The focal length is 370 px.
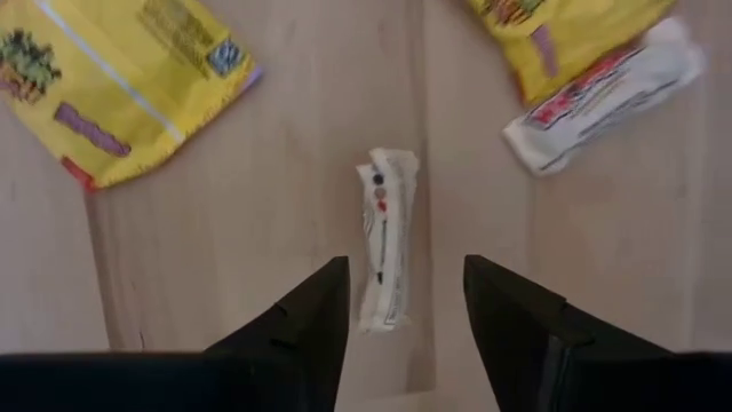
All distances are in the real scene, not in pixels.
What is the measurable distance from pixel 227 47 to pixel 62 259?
105 mm

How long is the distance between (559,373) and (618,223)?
0.15 meters

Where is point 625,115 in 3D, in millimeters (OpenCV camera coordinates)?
(110, -40, 156)

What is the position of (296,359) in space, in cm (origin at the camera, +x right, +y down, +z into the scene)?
(-1.1, 2.3, 5.7)

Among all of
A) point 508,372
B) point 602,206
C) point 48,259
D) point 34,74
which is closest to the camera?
point 508,372

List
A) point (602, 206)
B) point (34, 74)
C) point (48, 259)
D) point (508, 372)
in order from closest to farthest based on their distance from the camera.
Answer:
point (508, 372)
point (34, 74)
point (48, 259)
point (602, 206)

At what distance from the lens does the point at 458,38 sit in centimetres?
15.5

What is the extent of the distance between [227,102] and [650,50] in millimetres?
173

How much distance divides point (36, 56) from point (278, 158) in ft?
0.28

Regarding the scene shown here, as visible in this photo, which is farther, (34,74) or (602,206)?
(602,206)

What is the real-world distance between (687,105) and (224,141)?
21.4cm

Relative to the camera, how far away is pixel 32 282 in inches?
5.64

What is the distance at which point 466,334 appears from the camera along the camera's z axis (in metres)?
0.17

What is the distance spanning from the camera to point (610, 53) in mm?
155

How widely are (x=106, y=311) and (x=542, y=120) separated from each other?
7.76 inches

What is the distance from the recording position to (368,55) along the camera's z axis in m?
0.15

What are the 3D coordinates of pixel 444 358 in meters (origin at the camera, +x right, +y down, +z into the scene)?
(0.036, 0.071, 0.175)

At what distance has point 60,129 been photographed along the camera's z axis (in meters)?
0.13

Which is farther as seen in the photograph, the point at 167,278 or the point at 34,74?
the point at 167,278

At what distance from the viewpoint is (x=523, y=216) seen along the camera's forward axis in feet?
0.56

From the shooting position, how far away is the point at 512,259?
0.17 metres

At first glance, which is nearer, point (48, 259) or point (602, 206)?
point (48, 259)

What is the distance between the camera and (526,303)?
2.89 inches
